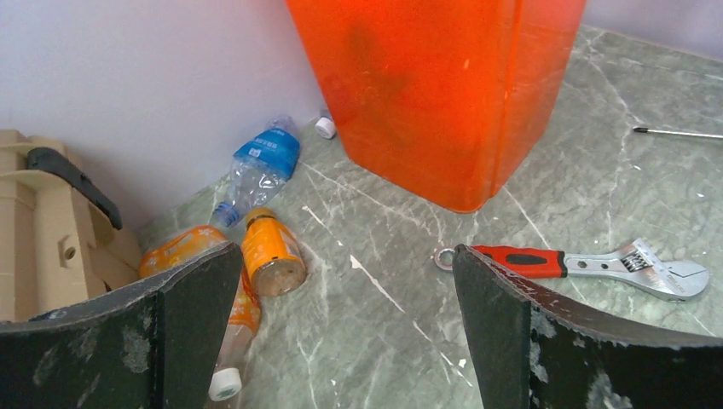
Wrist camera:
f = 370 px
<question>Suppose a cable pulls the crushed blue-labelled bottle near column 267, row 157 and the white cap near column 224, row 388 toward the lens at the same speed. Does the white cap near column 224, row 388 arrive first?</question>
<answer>yes</answer>
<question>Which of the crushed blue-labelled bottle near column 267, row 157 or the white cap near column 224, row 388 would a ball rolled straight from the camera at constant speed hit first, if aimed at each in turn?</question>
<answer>the white cap</answer>
